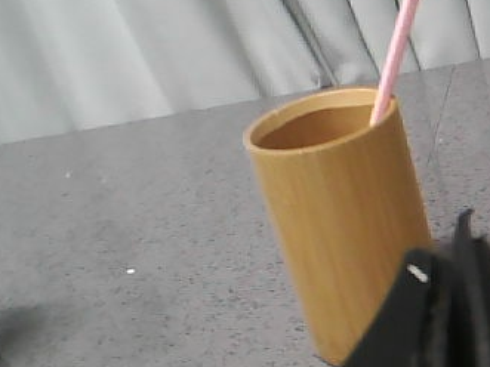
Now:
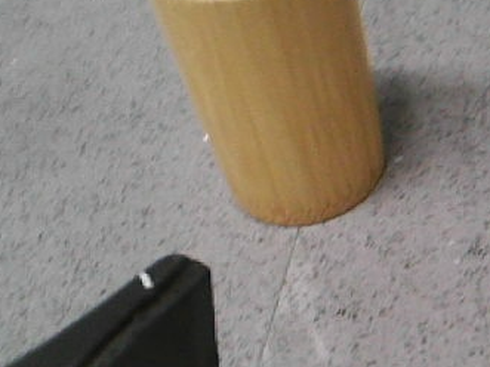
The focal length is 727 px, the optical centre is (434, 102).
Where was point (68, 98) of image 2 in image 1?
[176, 293]
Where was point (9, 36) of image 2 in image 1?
[127, 253]
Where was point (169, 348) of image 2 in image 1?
on the gripper
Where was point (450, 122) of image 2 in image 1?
out of view
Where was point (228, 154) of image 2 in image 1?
[312, 298]
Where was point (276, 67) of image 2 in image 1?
[347, 209]
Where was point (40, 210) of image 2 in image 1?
out of view
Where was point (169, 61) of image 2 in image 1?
[259, 254]
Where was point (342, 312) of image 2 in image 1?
out of view
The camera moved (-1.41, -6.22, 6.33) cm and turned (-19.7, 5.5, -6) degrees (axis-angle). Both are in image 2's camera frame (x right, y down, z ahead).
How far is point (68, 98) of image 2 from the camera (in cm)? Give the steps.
In image 1: (176, 293)
Lens distortion: small
Without the rotation = (176, 293) rotated by (19.7, -5.5, 6) degrees = (95, 9)
Parallax in y = 9 − 98 = -89 px
Pixels from centre = 9 − 102 = -93 px
Depth = (focal length × move down − pixels from centre × move ahead) / parallax = (727 × (-6.22) − (-93) × 6.33) / (-89) = (-4521.94 − (-588.69)) / (-89) = -3933.25 / (-89) = 44.2 cm
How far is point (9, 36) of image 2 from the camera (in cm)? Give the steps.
In image 1: (127, 253)
Lens distortion: small
Without the rotation = (127, 253) rotated by (19.7, -5.5, 6) degrees = (41, -37)
Parallax in y = -37 − 36 = -73 px
Pixels from centre = -37 − 102 = -139 px
Depth = (focal length × move down − pixels from centre × move ahead) / parallax = (727 × (-6.22) − (-139) × 6.33) / (-73) = (-4521.94 − (-879.87)) / (-73) = -3642.07 / (-73) = 49.9 cm
